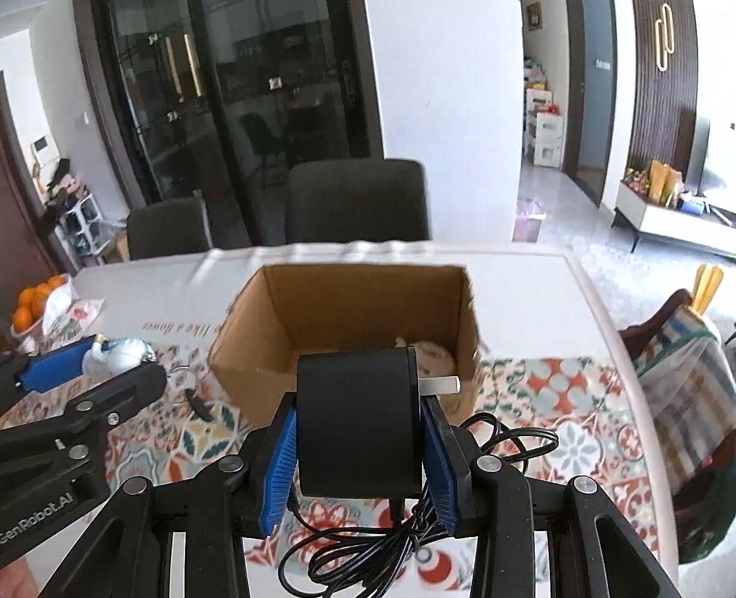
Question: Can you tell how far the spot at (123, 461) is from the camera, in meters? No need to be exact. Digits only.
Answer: 0.34

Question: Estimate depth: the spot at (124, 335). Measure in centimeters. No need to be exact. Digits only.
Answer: 54

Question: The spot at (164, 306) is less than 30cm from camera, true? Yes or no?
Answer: No

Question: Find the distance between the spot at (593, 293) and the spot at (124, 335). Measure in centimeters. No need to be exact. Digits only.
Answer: 90

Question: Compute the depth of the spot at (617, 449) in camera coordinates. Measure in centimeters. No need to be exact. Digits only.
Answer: 29

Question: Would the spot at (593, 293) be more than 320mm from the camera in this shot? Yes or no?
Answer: Yes

